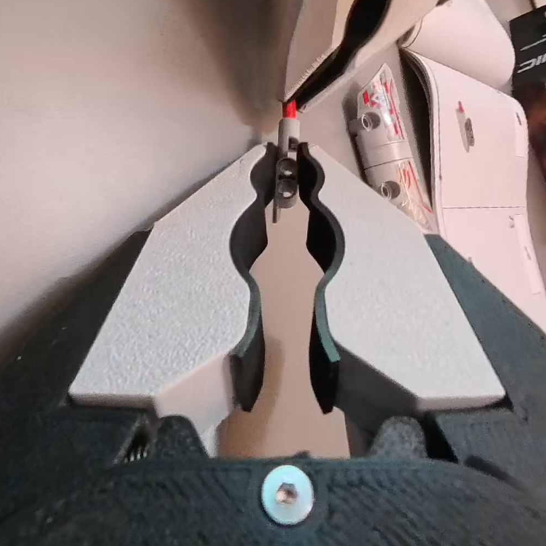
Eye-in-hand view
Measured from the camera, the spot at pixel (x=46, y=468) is 6.2 cm away.
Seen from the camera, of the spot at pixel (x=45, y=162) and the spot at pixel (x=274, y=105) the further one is the spot at pixel (x=274, y=105).
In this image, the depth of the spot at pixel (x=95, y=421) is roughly 6.6 cm.
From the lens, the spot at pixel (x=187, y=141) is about 13.7 cm away.
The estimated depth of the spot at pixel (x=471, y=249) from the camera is 25.0 cm.
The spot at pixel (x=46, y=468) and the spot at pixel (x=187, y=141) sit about 10.1 cm from each other.
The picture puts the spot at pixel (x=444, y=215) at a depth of 23.3 cm.
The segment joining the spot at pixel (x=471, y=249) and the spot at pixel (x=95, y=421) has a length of 23.3 cm.
